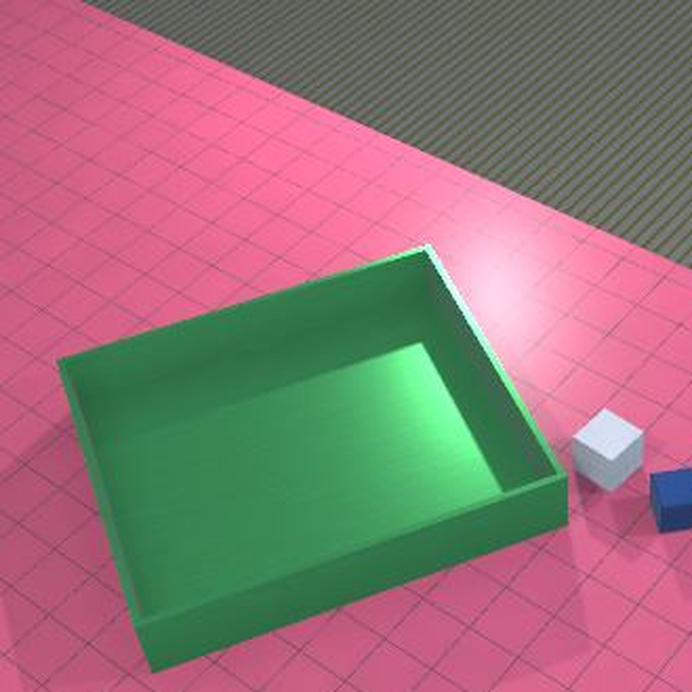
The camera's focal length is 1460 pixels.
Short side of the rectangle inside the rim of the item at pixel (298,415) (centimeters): 27.1
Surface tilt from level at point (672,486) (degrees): 0
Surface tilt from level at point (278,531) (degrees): 0
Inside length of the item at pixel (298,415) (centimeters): 31.0
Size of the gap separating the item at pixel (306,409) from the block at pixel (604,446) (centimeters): 2.6
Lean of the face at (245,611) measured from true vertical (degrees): 0
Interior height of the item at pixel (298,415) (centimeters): 5.1
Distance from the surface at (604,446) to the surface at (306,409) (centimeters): 25.2
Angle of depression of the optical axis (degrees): 44
